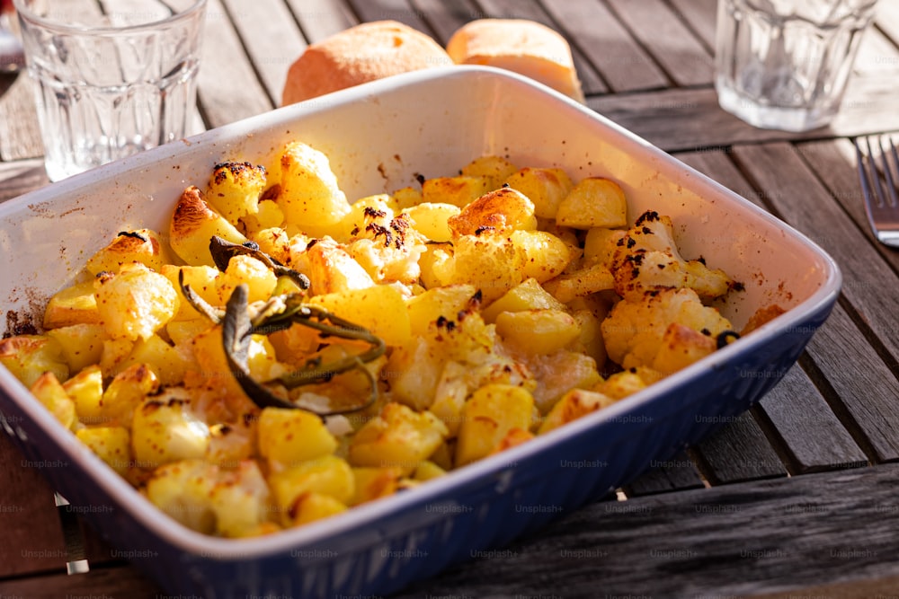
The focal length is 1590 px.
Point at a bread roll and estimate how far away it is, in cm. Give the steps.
Pixel: (360, 58)
Opposite edges: (287, 78), (436, 42)
Span in pixels = sqrt((436 - 287)**2 + (78 - 42)**2) = 153 px
Physical span ~ 8.1 cm
Distance from the camera = focal length * physical span / span in pixels = 1590 * 8.1 / 153 = 84.2 cm
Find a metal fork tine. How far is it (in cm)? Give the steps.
Pixel: (874, 175)
Opposite edges: (866, 137), (880, 205)
Span in pixels = sqrt((880 - 866)**2 + (205 - 137)**2) = 69 px
Physical span ~ 3.6 cm
Distance from the camera = focal length * physical span / span in pixels = 1590 * 3.6 / 69 = 83.0 cm
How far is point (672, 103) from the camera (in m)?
0.904
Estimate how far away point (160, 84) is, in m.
0.820
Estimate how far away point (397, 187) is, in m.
0.772
